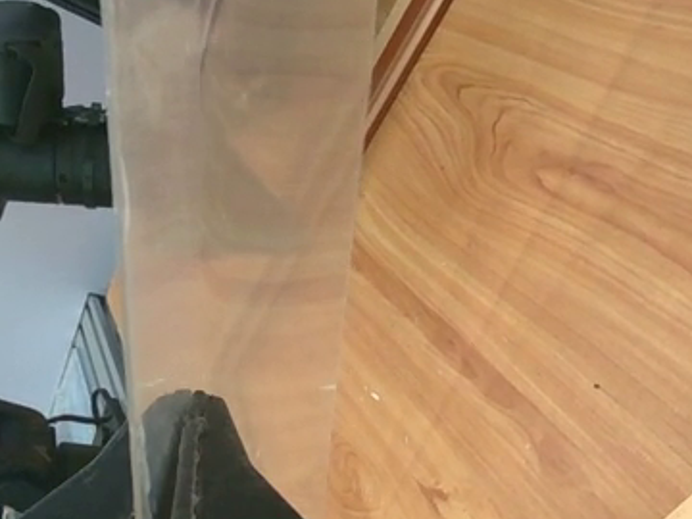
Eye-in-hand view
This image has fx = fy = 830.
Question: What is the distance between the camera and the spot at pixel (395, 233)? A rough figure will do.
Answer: about 48 cm

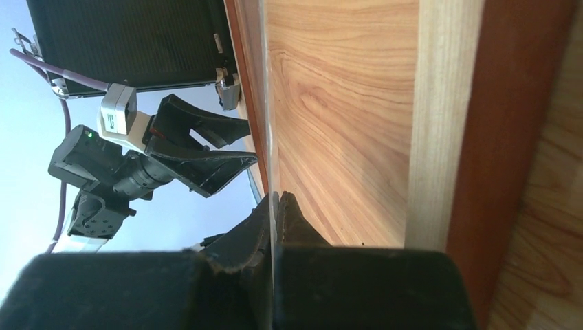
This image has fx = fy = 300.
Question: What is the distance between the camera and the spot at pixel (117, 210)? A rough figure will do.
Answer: about 41 cm

